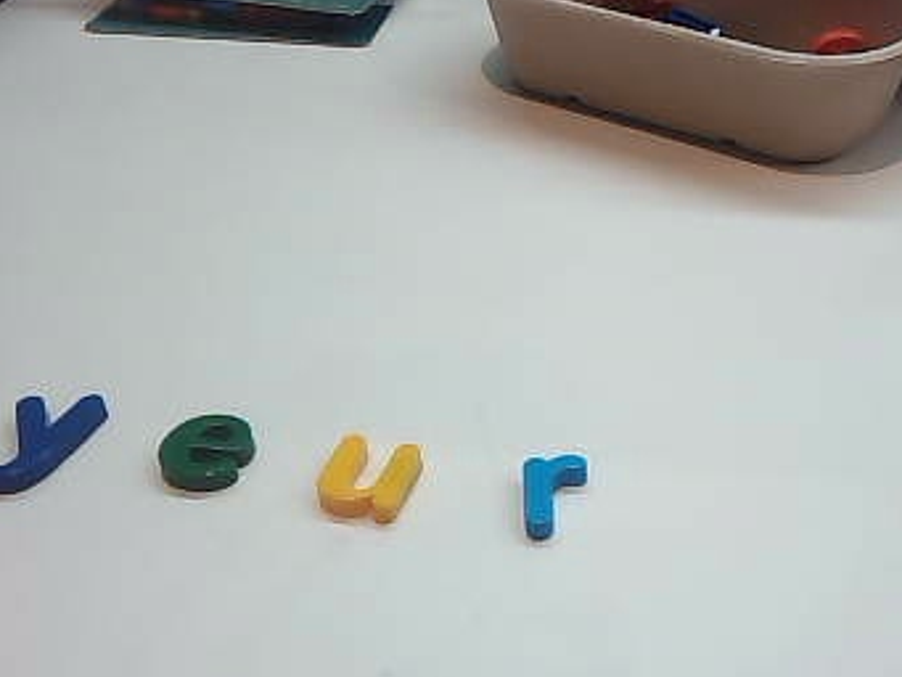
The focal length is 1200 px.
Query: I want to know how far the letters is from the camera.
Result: 31 centimeters.
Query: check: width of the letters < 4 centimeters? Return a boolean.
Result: True
